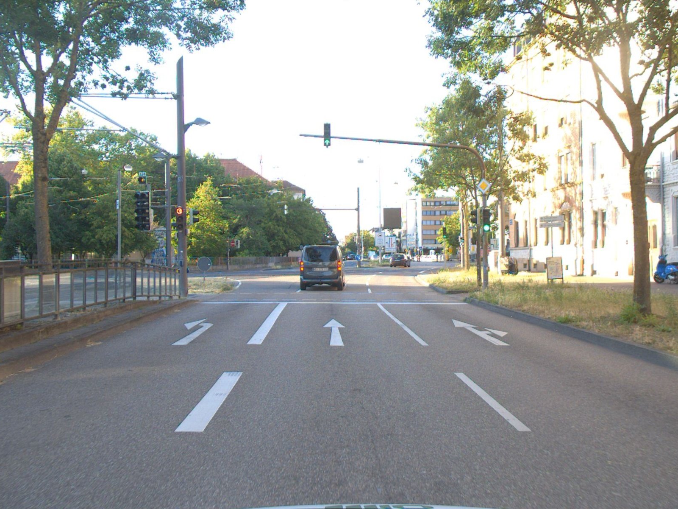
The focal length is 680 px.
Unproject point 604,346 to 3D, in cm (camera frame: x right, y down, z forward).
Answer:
(463, 153, 1191)

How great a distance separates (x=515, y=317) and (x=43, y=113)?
11885mm

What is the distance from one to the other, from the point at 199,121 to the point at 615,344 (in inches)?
702

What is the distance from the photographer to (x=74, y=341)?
11226mm

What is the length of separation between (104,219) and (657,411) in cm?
6594

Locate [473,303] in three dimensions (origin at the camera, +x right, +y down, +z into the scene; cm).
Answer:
(447, 153, 2261)

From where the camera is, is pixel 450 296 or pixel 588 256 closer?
pixel 450 296

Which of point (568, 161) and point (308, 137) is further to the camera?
point (568, 161)

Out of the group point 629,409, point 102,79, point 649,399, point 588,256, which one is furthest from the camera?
point 588,256

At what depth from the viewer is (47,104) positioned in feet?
44.5

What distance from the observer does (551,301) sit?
62.2 feet

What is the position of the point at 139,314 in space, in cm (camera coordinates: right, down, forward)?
(-469, 133, 1614)

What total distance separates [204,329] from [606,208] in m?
28.1

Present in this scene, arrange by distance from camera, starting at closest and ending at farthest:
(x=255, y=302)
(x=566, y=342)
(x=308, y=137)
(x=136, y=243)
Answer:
(x=566, y=342) < (x=255, y=302) < (x=308, y=137) < (x=136, y=243)

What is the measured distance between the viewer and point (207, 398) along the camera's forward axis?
7.44 m

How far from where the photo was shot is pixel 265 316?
1740 cm

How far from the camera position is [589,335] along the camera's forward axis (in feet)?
42.6

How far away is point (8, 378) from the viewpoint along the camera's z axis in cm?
865

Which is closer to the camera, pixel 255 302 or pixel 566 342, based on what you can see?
pixel 566 342

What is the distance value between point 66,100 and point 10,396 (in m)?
8.31

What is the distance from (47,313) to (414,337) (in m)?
7.10

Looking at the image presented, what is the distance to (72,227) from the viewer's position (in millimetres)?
64999

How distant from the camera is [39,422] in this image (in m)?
6.39
